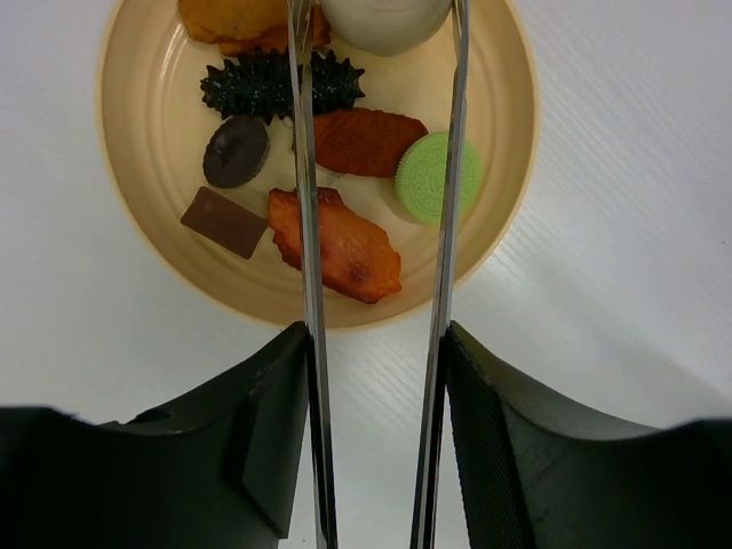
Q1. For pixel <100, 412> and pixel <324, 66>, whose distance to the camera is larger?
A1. pixel <100, 412>

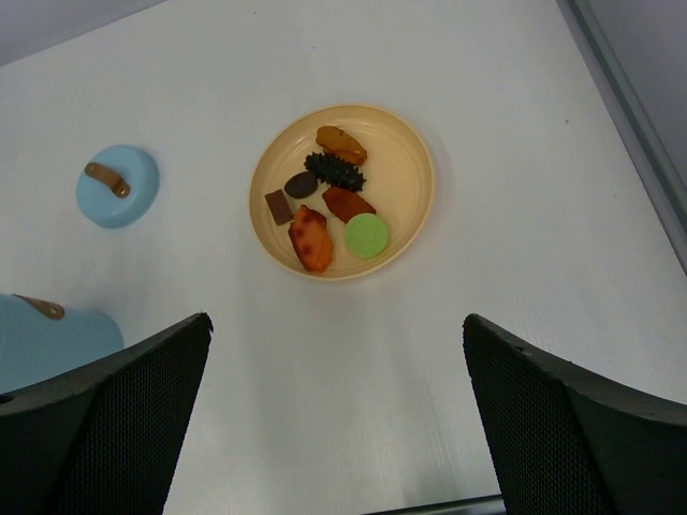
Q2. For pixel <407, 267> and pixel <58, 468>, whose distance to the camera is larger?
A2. pixel <407, 267>

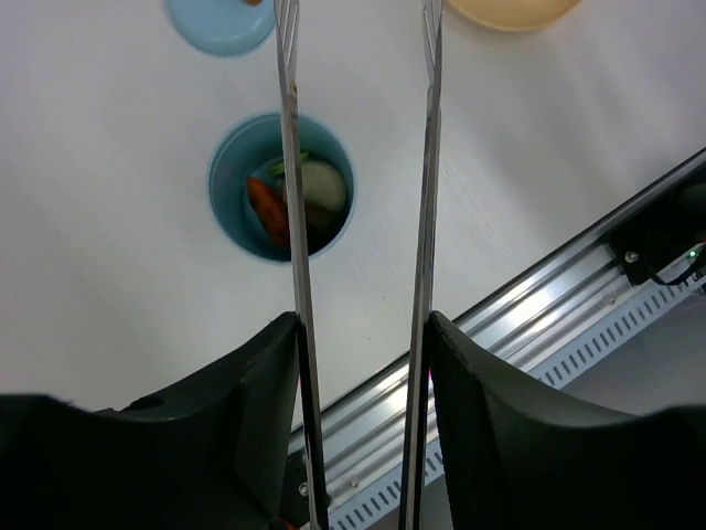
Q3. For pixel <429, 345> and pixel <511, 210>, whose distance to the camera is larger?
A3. pixel <511, 210>

